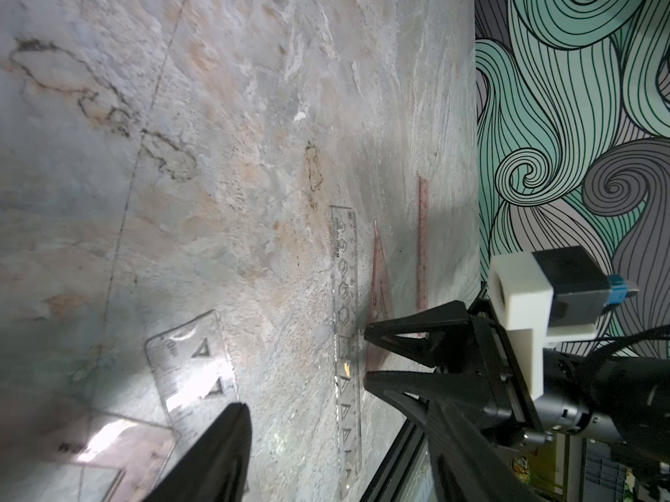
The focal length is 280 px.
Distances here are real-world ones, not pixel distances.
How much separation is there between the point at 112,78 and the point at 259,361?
0.425 ft

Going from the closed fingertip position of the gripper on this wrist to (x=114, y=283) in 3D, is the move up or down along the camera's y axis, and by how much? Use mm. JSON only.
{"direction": "up", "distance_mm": 41}

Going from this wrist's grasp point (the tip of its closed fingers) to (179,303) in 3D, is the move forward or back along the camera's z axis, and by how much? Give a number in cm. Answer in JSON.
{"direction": "forward", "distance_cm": 2.5}

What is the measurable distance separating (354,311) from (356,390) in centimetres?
6.2

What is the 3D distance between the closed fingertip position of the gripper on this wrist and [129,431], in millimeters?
80

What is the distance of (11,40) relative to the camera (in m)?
0.083

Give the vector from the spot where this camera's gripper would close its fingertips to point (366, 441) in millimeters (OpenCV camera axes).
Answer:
(26, 103, 147)

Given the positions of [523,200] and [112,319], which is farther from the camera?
[523,200]

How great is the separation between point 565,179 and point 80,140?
72.8 centimetres

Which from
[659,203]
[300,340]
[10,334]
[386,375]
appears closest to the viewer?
[10,334]

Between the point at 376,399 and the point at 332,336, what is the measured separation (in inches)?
3.80

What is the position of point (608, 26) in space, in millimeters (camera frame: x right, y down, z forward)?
(471, -363, 483)

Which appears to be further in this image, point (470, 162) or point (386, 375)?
point (470, 162)

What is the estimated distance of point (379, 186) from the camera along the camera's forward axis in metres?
0.256

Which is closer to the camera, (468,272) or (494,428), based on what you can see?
(494,428)

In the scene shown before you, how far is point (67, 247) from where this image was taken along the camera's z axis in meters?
0.092

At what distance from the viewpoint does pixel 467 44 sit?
50.1 centimetres

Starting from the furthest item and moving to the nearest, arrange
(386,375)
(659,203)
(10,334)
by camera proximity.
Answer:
1. (659,203)
2. (386,375)
3. (10,334)

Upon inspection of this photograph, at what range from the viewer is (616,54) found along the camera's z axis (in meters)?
0.484

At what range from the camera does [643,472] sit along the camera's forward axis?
0.645ft

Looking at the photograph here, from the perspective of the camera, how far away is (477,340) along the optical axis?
204 mm

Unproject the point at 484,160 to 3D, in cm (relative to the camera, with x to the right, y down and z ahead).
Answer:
(33.8, -19.2, 63.4)

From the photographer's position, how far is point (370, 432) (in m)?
0.247

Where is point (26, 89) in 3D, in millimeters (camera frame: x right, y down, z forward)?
(-91, -45, 85)

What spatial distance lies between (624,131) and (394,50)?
51.6 cm

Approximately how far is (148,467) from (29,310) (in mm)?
70

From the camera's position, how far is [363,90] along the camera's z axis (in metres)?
0.231
